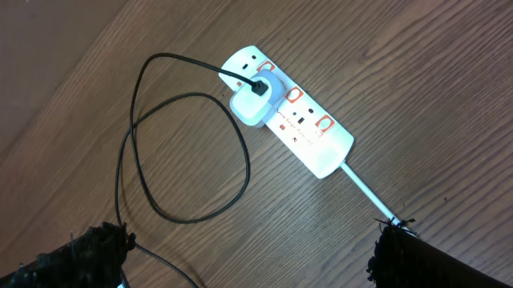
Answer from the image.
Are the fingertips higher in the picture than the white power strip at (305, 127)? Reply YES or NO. NO
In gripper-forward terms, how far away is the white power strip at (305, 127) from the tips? roughly 22.7cm
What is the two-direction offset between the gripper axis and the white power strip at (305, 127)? right by 6.2cm, then down by 4.5cm
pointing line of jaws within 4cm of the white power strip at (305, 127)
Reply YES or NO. NO
